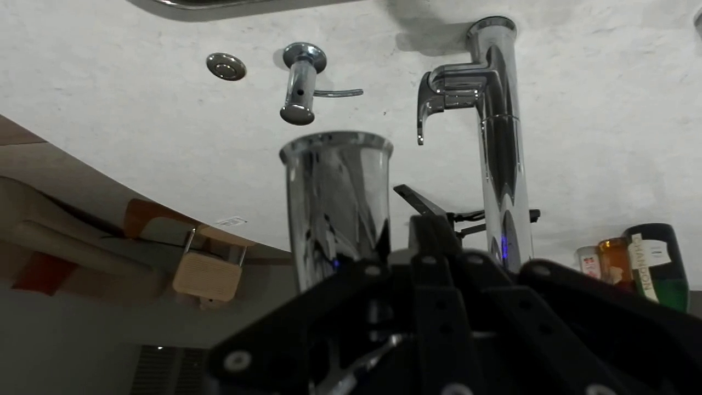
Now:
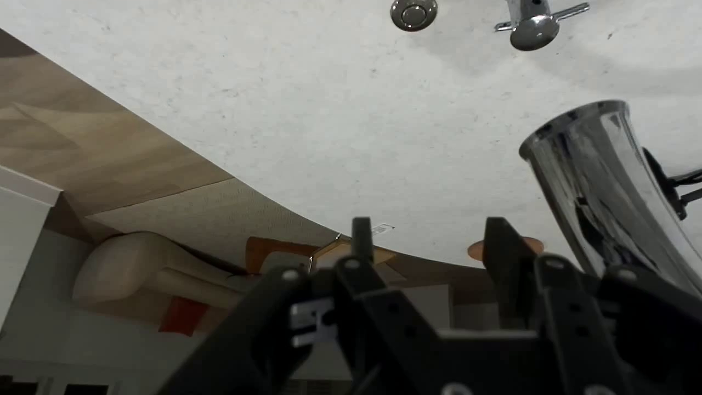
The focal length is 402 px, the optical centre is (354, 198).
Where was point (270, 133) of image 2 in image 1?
[110, 129]
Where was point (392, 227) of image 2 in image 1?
[245, 221]
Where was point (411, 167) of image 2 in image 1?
[251, 176]
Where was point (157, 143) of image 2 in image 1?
hidden
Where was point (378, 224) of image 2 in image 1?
[230, 217]
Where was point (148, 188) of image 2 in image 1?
[11, 131]
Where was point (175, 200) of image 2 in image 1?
[44, 149]
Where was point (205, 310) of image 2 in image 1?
[73, 269]
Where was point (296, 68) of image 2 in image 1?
[128, 85]
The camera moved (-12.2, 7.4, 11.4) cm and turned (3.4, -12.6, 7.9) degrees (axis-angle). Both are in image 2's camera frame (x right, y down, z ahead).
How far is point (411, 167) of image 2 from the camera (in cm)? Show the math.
Match in image 1: (251, 176)
Lens distortion: small
Corrected for the turn = (251, 176) rotated by (-3.4, 12.6, -7.9) degrees = (341, 208)
Shift in x = 341 - 411 = -70 px
Pixels from centre = 341 - 354 = -13 px
Depth = (focal length * move right - pixels from centre * move ahead) / shift = (402 * (-12.2) - (-13) * 11.4) / (-70) = (-4904.4 - (-148.2)) / (-70) = -4756.2 / (-70) = 67.9 cm
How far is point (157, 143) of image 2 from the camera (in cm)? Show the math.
Match in image 1: hidden, so can't triangulate
Depth ≈ 232.6 cm
